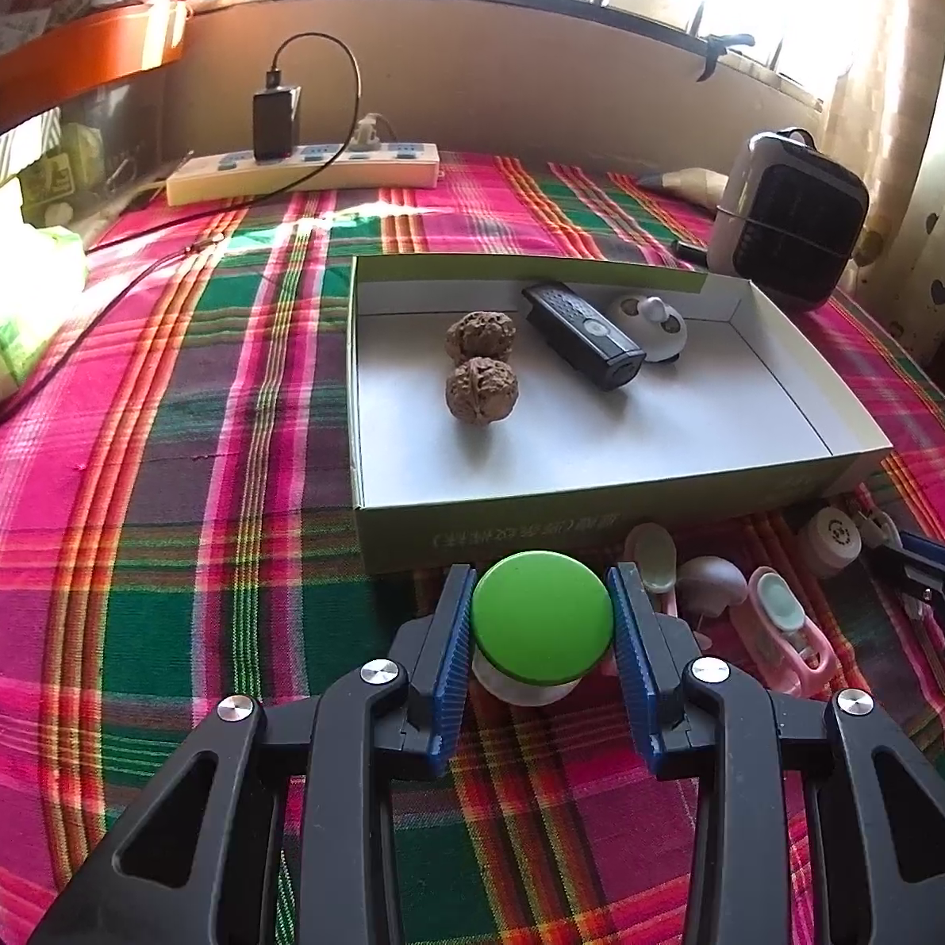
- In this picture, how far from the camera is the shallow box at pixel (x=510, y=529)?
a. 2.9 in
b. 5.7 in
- b.
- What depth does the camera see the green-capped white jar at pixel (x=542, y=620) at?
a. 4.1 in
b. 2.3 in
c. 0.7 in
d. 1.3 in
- a.
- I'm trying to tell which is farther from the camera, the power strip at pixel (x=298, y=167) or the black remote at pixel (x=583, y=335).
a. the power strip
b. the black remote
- a.
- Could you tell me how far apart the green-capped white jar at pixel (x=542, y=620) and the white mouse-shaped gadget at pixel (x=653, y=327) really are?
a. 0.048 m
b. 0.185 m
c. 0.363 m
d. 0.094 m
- b.
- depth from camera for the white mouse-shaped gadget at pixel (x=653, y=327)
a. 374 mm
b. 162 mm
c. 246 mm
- c.
